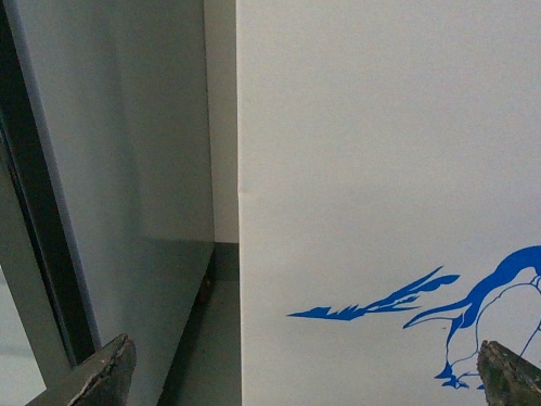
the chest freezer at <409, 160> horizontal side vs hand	Right.
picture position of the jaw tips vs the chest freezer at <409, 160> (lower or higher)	Lower.
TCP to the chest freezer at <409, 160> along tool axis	16.0cm.
